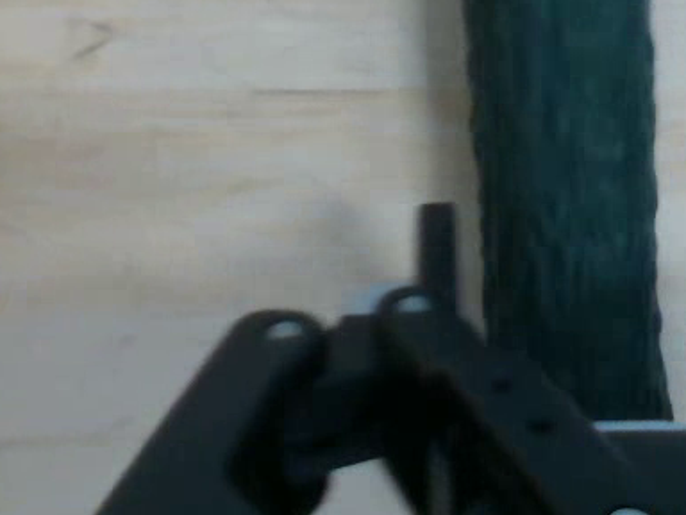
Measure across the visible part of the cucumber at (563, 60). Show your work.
Physical span: about 3.8 cm
Edge pixels: (469, 66), (652, 55)
Apparent span = sqrt((652 - 469)^2 + (66 - 55)^2) = 183 px
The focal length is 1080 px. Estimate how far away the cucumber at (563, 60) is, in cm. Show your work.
Depth = focal length * physical span / apparent span = 1080 * 3.8 / 183 = 22.4 cm
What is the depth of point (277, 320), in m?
0.14
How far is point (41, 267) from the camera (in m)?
0.23
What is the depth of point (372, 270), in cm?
23.4
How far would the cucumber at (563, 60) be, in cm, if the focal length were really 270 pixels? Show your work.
Depth = focal length * physical span / apparent span = 270 * 3.8 / 183 = 5.6 cm
